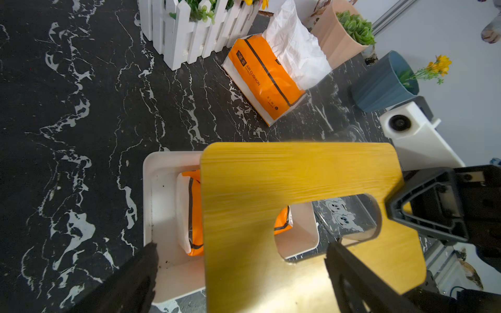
The forward offset of the tissue sheet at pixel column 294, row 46 from the gripper's fingertips along the approach axis is 28.9cm.
The up/down offset of the tissue sheet from the tool axis, in the gripper's own frame, is 10.6cm up.
For alignment with the tissue sheet, the direction of travel is right.
